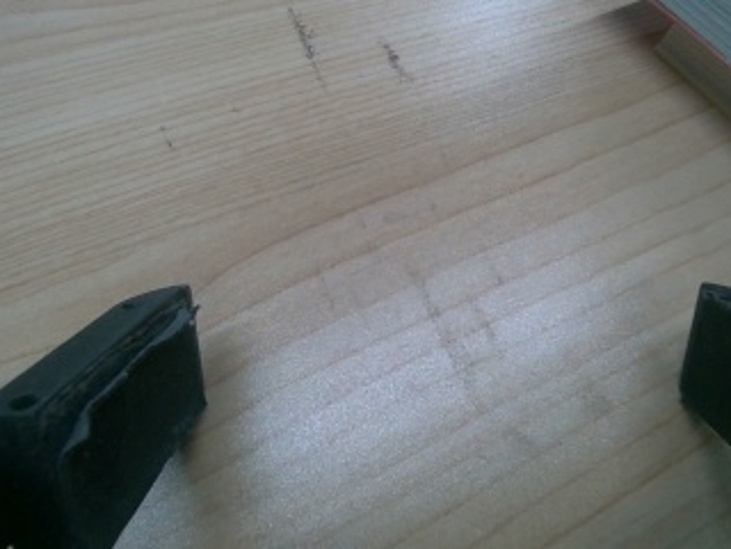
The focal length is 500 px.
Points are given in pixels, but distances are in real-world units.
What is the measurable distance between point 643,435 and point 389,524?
5.0cm

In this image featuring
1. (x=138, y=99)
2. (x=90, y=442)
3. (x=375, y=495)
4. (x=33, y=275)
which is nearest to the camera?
(x=90, y=442)

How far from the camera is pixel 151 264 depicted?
114 millimetres

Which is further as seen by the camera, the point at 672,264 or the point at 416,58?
the point at 416,58

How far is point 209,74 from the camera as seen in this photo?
138 mm

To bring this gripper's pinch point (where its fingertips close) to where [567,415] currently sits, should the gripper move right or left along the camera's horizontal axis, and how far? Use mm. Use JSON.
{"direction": "right", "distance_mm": 24}

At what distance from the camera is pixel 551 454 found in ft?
0.298

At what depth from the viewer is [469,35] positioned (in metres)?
0.141

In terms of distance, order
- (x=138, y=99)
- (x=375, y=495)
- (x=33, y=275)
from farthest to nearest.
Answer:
(x=138, y=99) > (x=33, y=275) > (x=375, y=495)

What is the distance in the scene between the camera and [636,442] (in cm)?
9.1

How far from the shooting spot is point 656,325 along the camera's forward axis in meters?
0.100

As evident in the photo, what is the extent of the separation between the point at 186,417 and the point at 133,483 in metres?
0.016

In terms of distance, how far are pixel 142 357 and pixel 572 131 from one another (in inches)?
4.34

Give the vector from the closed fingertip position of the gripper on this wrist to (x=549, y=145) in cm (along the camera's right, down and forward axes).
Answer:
(3.1, -4.0, 0.9)

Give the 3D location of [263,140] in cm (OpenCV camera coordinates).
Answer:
(-2.6, -3.4, 12.7)

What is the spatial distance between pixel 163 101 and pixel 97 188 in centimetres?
3.0

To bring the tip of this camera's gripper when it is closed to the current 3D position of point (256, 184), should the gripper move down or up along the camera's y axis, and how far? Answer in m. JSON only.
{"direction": "up", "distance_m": 0.029}

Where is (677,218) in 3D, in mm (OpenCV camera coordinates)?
(72, -13, 111)

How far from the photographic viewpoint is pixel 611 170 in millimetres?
118

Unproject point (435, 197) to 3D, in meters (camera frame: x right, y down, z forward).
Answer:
(0.017, -0.018, 0.117)

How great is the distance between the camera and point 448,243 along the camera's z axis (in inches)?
4.38

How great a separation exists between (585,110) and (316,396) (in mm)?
99

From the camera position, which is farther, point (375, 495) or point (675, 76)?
point (675, 76)

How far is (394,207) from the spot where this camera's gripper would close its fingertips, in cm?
2.5

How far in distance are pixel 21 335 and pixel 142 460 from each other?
57mm

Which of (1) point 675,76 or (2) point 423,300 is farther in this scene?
(1) point 675,76

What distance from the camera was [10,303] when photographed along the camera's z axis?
0.365 feet
